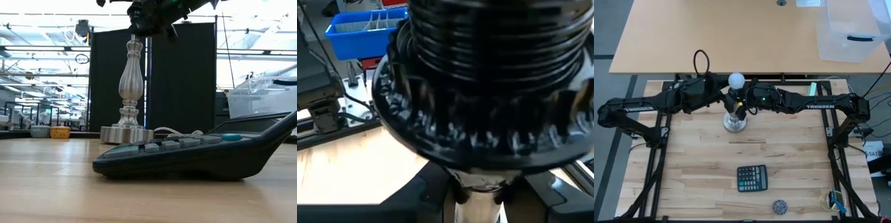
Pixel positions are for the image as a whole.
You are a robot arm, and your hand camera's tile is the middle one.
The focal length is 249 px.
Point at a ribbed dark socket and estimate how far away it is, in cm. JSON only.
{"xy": [495, 86], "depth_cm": 5.9}
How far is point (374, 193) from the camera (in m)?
0.407
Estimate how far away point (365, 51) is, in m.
1.821
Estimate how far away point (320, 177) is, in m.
0.435
